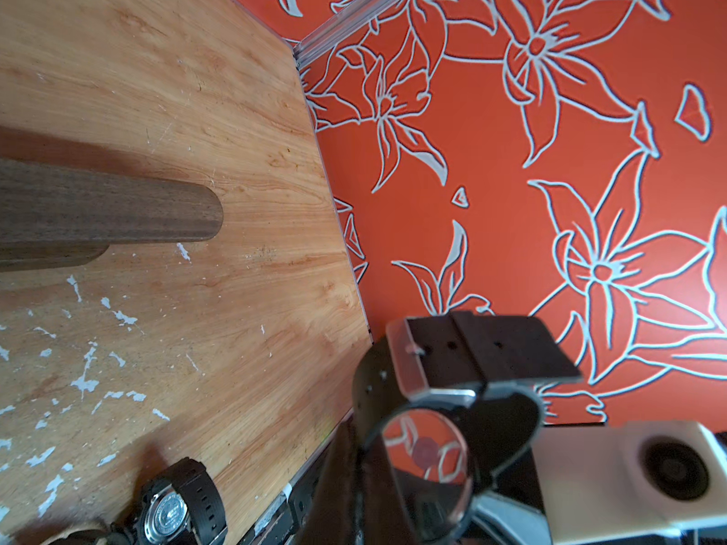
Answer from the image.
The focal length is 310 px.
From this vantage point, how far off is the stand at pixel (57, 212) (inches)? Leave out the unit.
7.2
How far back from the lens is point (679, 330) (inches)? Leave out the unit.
20.6
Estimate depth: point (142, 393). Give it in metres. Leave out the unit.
0.273
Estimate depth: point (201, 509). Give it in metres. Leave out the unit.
0.230
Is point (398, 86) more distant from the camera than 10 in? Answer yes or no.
Yes.
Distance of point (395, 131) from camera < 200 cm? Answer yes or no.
Yes.
